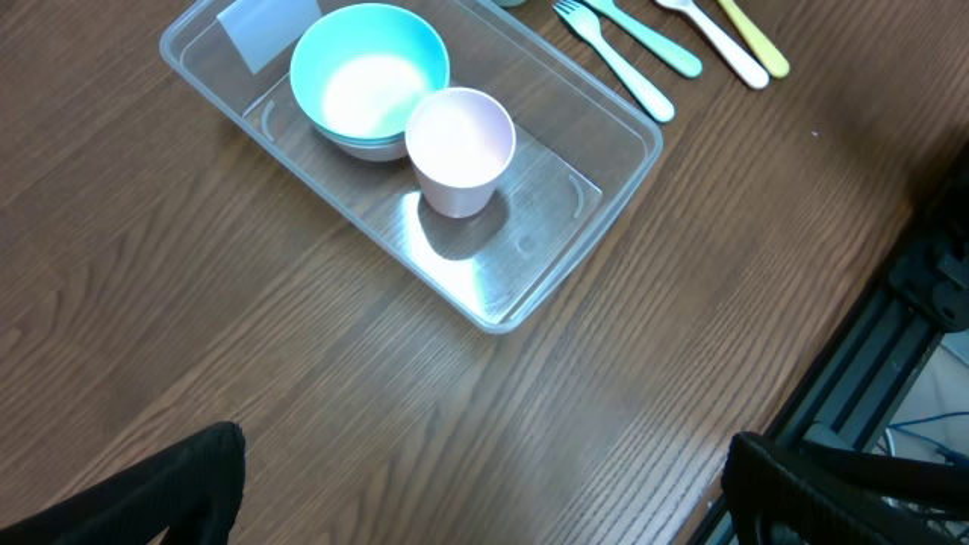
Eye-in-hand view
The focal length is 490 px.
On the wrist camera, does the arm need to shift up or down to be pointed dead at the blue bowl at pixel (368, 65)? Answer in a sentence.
Go up to aim at the blue bowl at pixel (368, 65).

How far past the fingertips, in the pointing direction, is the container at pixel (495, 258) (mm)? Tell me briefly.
Something like 302 millimeters.

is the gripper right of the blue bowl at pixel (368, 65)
yes

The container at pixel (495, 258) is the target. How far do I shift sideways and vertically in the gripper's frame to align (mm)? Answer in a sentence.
The in-plane displacement from the gripper axis to the container at pixel (495, 258) amounts to 8 millimeters to the right and 96 millimeters down.

